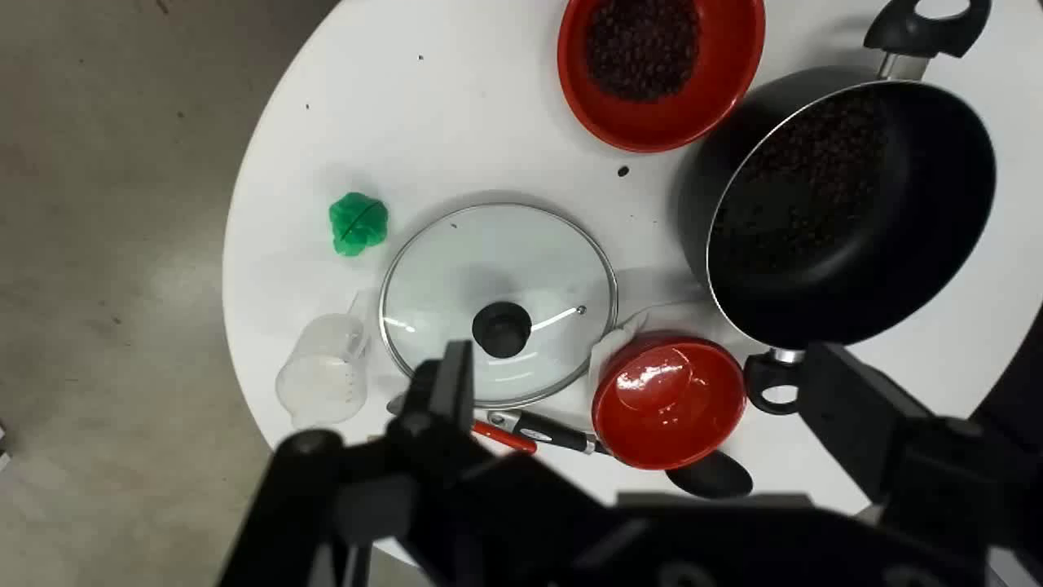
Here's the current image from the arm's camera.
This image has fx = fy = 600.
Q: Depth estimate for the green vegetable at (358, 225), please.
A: approximately 51.2cm
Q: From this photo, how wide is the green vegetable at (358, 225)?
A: approximately 4.9cm
